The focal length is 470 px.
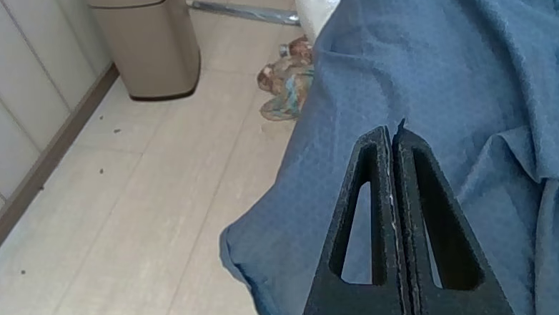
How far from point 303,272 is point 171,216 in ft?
2.63

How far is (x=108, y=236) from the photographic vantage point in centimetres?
111.5

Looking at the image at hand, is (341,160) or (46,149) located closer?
(341,160)

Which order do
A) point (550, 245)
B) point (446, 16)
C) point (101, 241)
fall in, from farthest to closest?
point (101, 241), point (446, 16), point (550, 245)

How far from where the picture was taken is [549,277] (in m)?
0.28

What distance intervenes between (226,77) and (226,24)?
0.937 ft

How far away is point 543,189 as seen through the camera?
271 millimetres

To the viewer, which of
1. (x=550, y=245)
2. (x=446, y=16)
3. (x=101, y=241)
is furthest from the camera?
(x=101, y=241)

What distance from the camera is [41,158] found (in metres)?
1.24

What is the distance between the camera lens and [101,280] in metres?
1.04

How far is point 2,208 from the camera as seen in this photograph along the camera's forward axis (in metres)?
1.17

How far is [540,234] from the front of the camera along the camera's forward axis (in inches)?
10.87

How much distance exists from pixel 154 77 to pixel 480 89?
1110 mm

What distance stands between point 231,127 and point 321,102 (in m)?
0.94

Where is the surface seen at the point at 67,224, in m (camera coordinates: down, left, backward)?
(0.156, 0.485, -1.158)

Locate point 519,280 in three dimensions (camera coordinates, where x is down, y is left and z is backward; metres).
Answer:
(0.086, -0.168, -0.303)

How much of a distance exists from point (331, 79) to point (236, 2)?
137.2 centimetres

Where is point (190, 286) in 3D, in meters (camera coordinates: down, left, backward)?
(0.269, 0.180, -0.999)

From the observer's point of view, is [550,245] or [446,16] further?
[446,16]

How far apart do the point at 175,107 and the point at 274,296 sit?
1034 mm

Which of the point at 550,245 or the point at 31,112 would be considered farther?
the point at 31,112

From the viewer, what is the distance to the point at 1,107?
3.643 ft

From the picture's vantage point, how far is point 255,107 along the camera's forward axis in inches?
52.69
